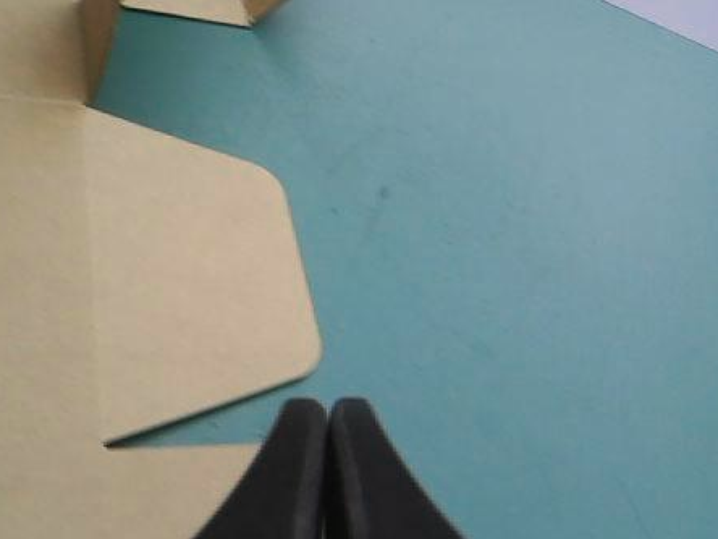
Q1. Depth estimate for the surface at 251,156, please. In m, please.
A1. The camera is 0.425 m from the surface at 251,156.

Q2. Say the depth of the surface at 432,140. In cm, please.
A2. Roughly 49.1 cm from the viewpoint.

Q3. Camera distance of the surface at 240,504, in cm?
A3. That's 8.8 cm.

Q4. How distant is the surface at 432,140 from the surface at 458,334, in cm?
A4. It's about 14.5 cm.

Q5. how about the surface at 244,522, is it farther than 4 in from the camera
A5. Nope

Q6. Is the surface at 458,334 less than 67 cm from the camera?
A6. Yep

